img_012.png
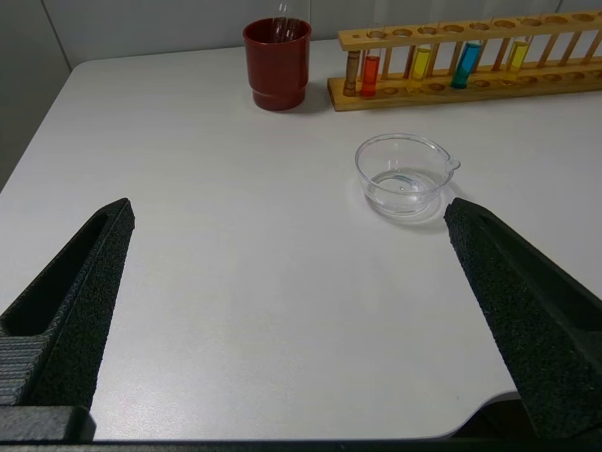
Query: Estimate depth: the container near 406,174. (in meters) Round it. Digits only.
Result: 0.43
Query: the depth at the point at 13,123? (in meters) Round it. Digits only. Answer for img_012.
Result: 0.72
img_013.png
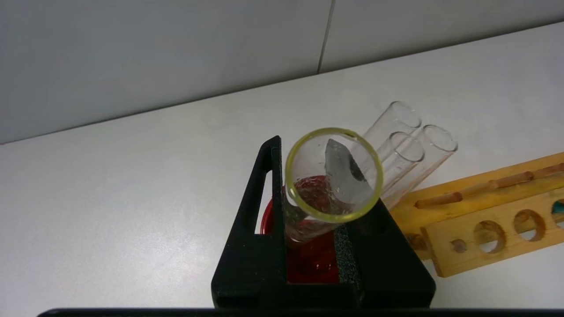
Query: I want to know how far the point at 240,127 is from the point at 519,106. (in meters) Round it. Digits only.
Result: 0.32
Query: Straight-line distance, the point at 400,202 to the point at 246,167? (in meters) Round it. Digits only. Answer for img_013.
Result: 0.16
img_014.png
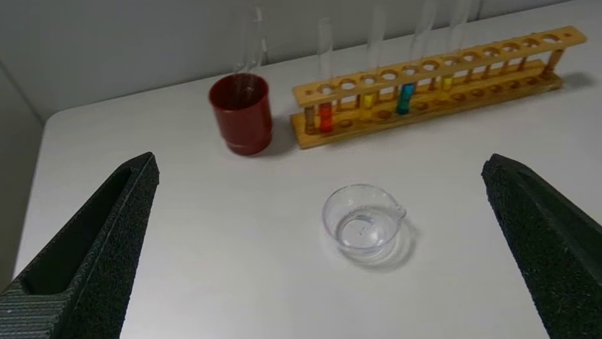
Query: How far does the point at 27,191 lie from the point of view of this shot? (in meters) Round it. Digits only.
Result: 0.84
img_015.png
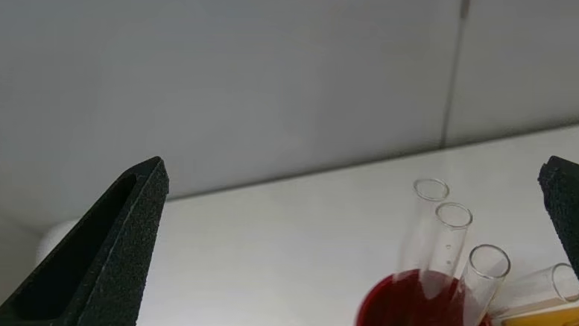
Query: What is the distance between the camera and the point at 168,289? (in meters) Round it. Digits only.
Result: 0.43
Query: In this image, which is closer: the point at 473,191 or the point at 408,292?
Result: point at 408,292
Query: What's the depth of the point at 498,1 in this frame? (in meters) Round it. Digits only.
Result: 0.30
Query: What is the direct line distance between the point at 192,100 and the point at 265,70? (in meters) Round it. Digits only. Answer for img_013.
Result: 0.09
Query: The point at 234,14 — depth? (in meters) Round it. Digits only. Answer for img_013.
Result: 0.23
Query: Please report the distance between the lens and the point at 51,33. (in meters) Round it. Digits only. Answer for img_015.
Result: 0.29
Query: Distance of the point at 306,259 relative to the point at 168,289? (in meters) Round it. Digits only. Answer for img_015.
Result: 0.13
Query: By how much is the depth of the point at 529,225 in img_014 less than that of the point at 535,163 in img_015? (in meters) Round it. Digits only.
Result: 0.31
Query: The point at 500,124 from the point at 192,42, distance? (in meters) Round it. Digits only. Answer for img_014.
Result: 0.49
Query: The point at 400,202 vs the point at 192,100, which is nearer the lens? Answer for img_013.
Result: point at 400,202
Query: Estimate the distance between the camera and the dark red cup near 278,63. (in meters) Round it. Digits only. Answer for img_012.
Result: 0.47
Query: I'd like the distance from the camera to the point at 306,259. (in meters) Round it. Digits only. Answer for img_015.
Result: 0.41
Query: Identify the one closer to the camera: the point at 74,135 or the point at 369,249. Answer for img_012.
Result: point at 369,249
